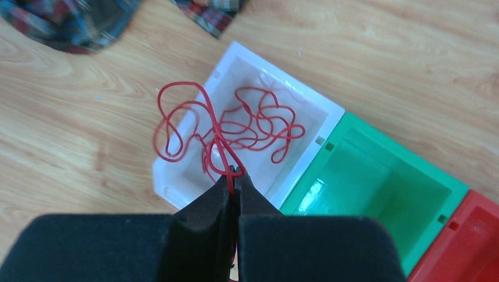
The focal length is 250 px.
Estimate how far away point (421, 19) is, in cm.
29.1
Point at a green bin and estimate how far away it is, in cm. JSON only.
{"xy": [366, 178], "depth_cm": 29.2}
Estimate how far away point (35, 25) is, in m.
0.309
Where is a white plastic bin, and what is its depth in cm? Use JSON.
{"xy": [243, 70], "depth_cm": 25.4}
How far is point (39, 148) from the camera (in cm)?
33.8
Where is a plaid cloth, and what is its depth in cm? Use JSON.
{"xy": [77, 26], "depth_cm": 31.0}
